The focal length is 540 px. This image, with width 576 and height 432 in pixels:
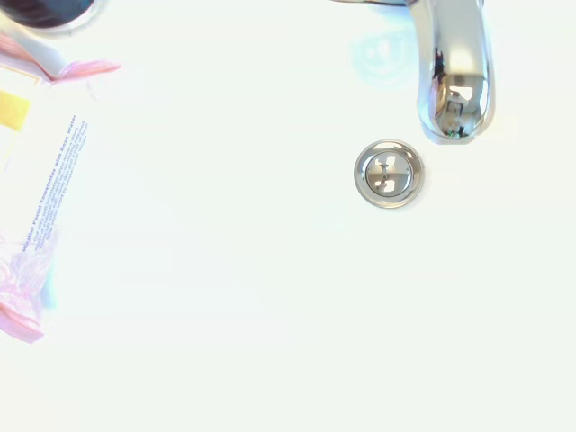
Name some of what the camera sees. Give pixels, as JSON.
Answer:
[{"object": "chrome drain", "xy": [388, 173]}, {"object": "pink packet", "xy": [36, 180]}, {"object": "spout", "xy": [453, 80]}]

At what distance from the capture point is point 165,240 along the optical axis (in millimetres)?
482

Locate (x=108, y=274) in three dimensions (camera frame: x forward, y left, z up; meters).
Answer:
(0.485, 0.167, -0.049)

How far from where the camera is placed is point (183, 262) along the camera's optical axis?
18.88 inches

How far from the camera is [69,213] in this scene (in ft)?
1.603

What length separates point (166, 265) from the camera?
48.1 centimetres

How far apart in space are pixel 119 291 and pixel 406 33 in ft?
1.120

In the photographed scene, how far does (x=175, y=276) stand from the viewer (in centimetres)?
47.9

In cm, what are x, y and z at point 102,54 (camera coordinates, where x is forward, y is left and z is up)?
(49.3, 17.5, 14.9)

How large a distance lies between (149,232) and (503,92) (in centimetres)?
32.9

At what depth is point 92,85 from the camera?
492mm

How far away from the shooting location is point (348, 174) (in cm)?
47.0

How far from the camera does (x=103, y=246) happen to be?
486 mm

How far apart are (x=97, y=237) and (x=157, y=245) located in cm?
5.5
